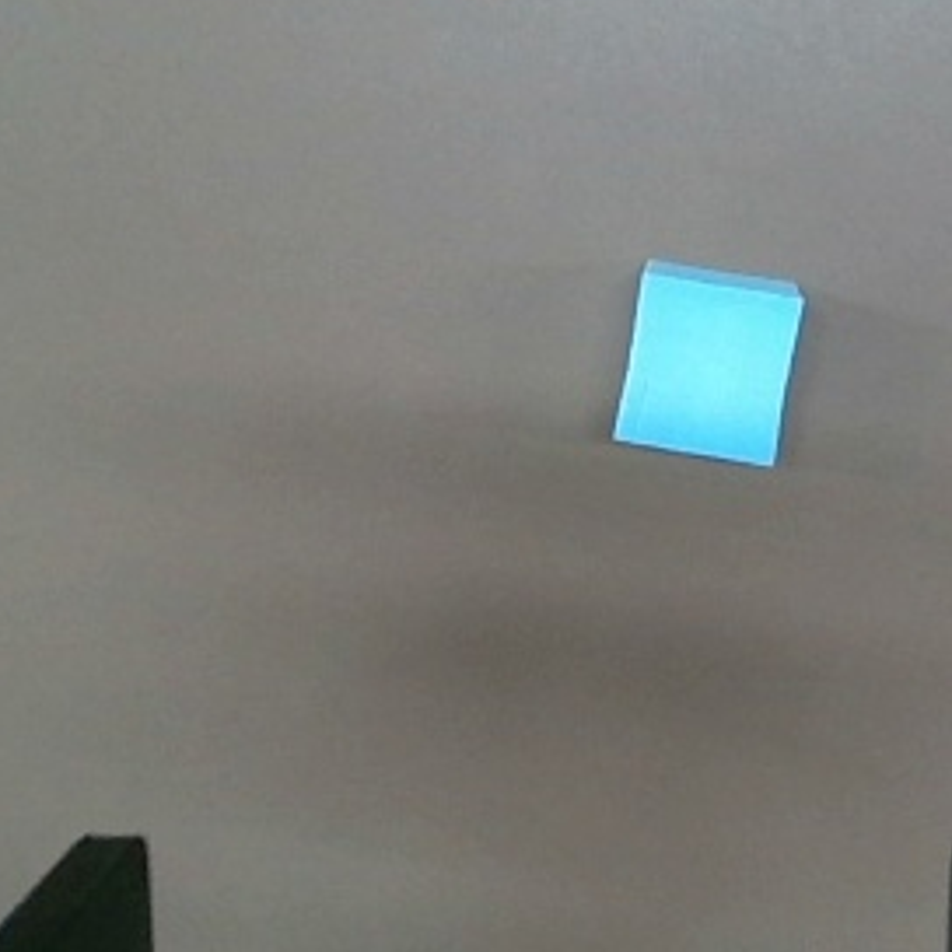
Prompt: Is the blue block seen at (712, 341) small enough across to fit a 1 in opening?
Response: no

